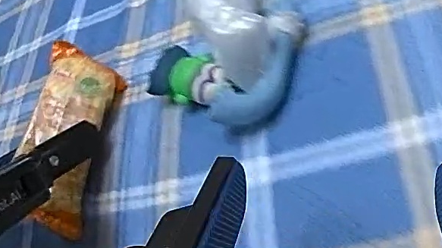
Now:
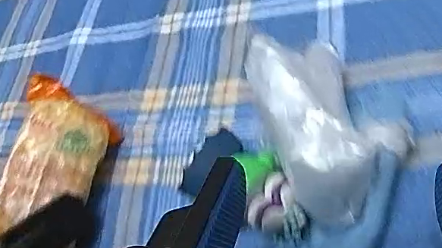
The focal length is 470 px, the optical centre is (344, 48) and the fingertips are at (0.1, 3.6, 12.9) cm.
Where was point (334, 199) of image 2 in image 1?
[248, 67]
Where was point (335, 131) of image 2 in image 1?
[239, 14]
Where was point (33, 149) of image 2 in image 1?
[57, 94]
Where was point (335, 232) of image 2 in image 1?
[252, 90]
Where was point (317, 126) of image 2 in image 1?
[227, 13]
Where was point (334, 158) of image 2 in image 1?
[236, 25]
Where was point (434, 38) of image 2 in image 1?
out of view
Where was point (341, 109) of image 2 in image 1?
[250, 9]
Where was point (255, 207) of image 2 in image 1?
[197, 84]
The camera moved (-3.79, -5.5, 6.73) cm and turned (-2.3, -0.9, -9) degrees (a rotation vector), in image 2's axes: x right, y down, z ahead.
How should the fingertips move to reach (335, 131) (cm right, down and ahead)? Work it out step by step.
Match in image 1: (239, 14)
Lens distortion: small
With the camera's turn undone = (239, 14) rotated by (2.3, 0.9, 9) degrees = (254, -20)
Parallax in y = -20 - 131 = -151 px
Pixels from centre = -20 - 48 = -68 px
Depth = (focal length * move down - pixels from centre * move ahead) / parallax = (470 * (-5.5) - (-68) * 6.73) / (-151) = (-2585 - (-457.64)) / (-151) = -2127.36 / (-151) = 14.1 cm
Right of the camera = (x - centre x) * depth / focal length = (335 - 344) * 14.1 / 470 = -0.3 cm
Down from the camera = (y - centre y) * depth / focal length = (131 - 48) * 14.1 / 470 = 2.5 cm
From the fingertips = (right, down, depth) - fingertips = (-0.3, 2.5, 14.1) - (0.1, 3.6, 12.9) = (-0.4, -1.1, 1.2) cm
Between the fingers? maybe
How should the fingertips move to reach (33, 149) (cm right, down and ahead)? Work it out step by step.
Match in image 1: (57, 94)
Lens distortion: too large to triangulate
Depth ≈ 16.0 cm
Right of the camera ≈ -12.9 cm
Down from the camera ≈ 4.2 cm
From the fingertips = (right, down, depth) - fingertips = (-12.9, 4.2, 16.0) - (0.1, 3.6, 12.9) = (-13.0, 0.6, 3.1) cm
Between the fingers? no
